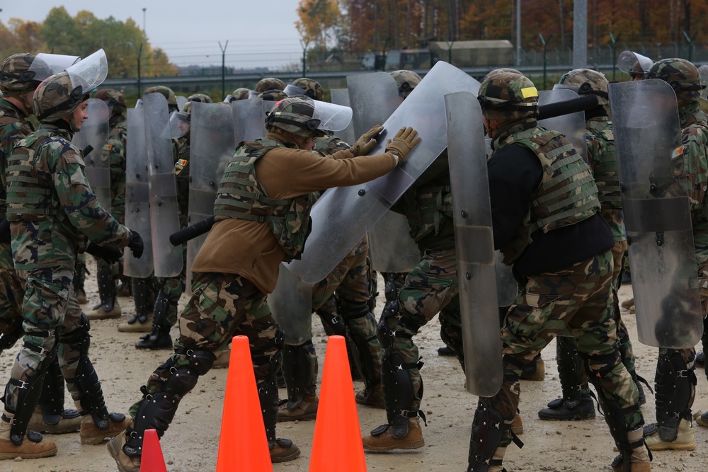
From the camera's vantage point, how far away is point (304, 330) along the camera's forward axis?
5.86m

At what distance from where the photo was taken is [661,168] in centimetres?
464

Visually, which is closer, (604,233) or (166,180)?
(604,233)

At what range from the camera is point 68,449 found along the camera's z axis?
5.45 meters

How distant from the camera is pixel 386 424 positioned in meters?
5.38

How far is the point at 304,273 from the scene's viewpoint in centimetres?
525

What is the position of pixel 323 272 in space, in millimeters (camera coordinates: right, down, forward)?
(-179, 219, 5230)

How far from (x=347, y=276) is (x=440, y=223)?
1197 millimetres

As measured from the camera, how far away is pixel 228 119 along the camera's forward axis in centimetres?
662

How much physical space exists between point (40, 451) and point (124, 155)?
13.4 feet

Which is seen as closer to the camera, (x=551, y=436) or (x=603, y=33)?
(x=551, y=436)

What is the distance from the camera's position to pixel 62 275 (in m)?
5.09

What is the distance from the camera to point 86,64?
5305 mm

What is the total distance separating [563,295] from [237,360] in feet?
5.22

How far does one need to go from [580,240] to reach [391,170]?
120cm

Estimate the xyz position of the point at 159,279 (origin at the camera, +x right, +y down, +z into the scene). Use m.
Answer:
(-1.78, 0.40, 8.08)

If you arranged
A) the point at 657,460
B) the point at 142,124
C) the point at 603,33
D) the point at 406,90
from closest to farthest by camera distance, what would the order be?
the point at 657,460 < the point at 406,90 < the point at 142,124 < the point at 603,33

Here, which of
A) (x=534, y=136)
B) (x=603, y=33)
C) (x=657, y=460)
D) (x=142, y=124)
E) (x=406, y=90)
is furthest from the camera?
(x=603, y=33)

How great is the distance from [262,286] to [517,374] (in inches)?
56.0

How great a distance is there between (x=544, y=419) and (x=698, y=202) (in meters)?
1.77

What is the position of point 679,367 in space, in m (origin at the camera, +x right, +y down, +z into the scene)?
(1.92, 0.78, 5.20)

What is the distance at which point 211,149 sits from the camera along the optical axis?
6637 mm

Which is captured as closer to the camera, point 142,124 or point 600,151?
point 600,151
